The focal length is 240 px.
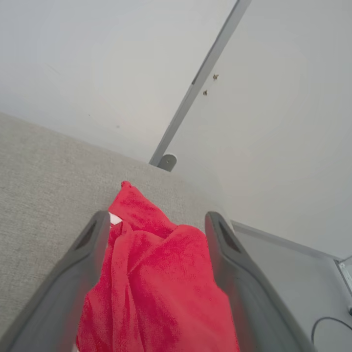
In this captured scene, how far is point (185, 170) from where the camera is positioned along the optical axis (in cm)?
69.2

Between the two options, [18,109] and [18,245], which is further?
[18,109]

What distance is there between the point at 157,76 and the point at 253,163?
1.190 ft

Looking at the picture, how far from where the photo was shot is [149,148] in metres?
0.58

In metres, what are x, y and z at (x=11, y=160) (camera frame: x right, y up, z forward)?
(-0.192, 0.017, 0.263)

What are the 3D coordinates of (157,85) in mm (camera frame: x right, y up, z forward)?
(-36, 182, 482)

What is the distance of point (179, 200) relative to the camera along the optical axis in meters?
0.37

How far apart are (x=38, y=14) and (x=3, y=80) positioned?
0.497ft

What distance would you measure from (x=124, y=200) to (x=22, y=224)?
10.1 cm

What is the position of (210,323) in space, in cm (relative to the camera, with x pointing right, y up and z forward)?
(2.6, -11.5, 19.0)

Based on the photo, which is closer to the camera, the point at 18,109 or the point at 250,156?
the point at 18,109

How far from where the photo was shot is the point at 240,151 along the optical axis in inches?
25.57

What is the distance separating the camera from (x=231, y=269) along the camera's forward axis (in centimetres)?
8.5

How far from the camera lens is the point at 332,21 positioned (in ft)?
1.48

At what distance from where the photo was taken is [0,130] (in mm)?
292

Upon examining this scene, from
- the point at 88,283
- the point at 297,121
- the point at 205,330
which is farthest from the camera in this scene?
the point at 297,121

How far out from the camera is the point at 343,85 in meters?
0.54

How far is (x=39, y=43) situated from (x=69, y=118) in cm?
15.4

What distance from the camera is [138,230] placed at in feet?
0.74

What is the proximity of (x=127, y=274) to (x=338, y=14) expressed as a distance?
0.56 metres

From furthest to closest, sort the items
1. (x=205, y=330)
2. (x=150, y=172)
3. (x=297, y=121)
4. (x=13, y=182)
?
(x=297, y=121), (x=150, y=172), (x=13, y=182), (x=205, y=330)

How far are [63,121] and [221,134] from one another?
0.38 m

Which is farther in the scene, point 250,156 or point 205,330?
point 250,156
